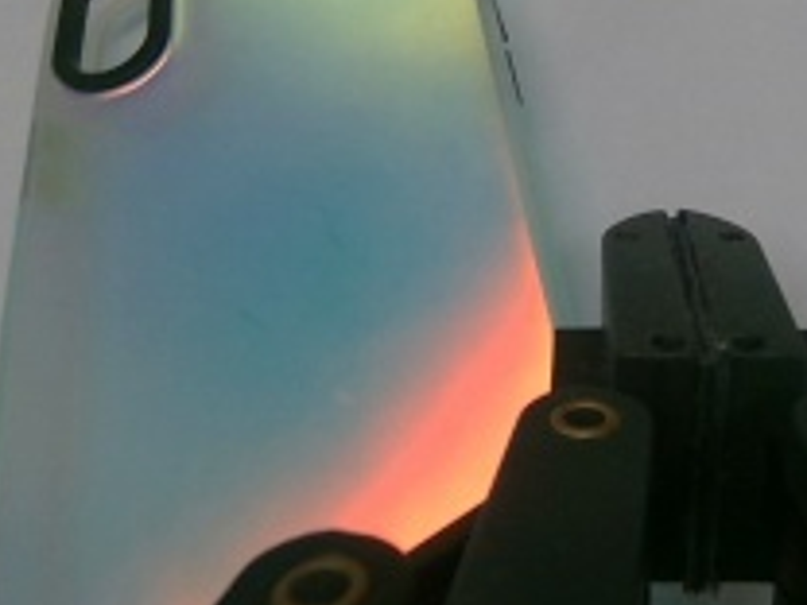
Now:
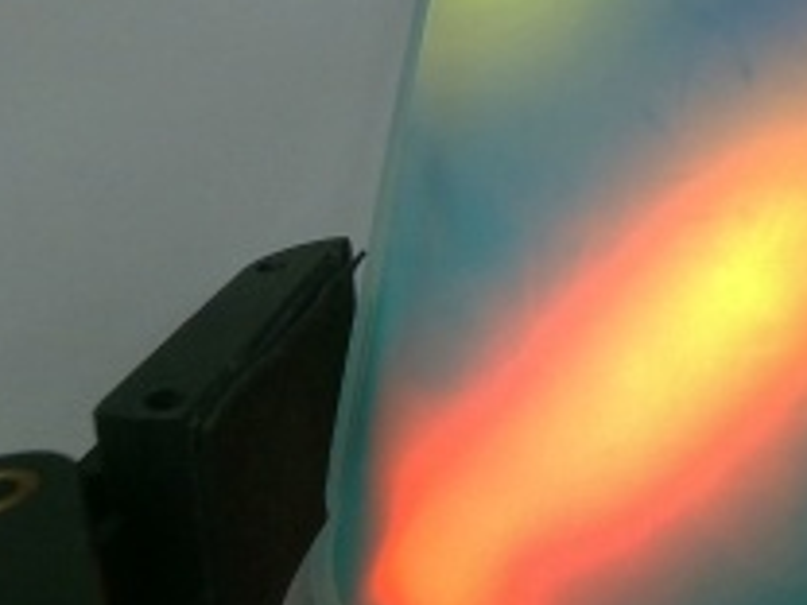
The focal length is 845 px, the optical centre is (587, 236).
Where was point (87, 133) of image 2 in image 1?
out of view
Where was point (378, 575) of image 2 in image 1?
out of view
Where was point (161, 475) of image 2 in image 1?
on the gripper
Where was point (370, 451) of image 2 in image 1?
out of view
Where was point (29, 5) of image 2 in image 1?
out of view
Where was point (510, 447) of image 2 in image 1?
out of view
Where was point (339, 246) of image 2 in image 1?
on the gripper
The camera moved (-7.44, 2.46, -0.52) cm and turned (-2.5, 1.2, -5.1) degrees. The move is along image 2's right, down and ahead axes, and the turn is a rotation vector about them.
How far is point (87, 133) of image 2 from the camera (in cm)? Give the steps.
Match in image 1: out of view, so can't triangulate
Depth by eye ≈ 12.7 cm
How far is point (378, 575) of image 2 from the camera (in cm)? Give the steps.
Match in image 1: out of view, so can't triangulate
Depth by eye ≈ 7.7 cm
